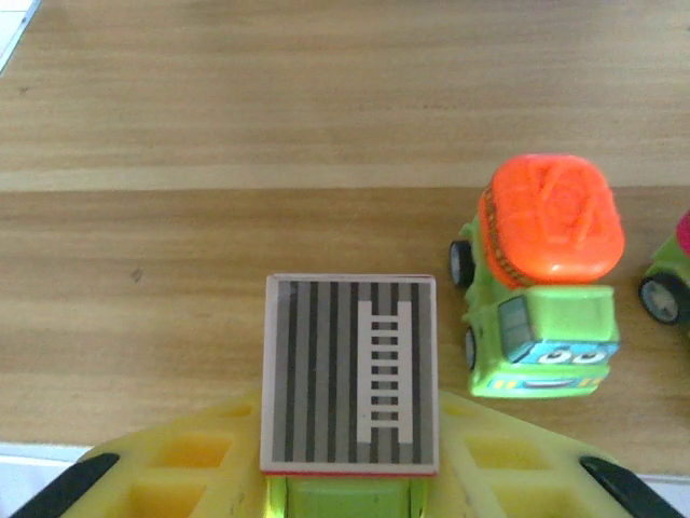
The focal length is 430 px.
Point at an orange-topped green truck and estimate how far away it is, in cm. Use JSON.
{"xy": [544, 236], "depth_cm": 8.5}
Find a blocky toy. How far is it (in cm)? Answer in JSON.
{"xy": [664, 286], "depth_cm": 10.4}
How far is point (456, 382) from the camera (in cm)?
10.6
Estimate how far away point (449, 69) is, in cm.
15.5
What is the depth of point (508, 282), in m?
0.09
